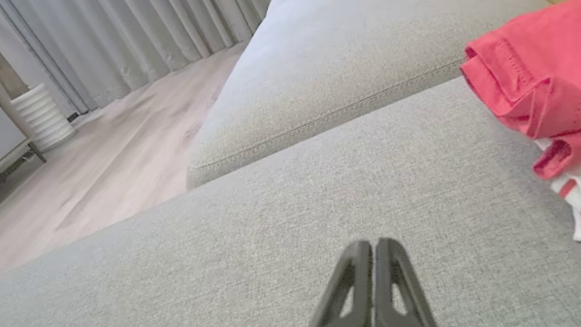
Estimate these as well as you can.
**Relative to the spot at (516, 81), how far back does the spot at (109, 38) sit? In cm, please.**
363.0 cm

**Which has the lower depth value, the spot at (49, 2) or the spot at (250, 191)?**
The spot at (250, 191)

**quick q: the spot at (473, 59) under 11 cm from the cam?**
No

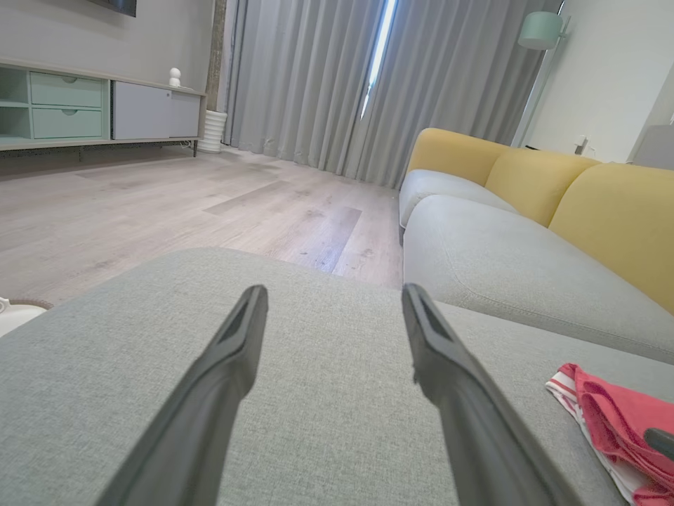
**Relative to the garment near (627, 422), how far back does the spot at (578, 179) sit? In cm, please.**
123.7 cm

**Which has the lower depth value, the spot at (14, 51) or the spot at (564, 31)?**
The spot at (14, 51)

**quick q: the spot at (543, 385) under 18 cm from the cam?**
No

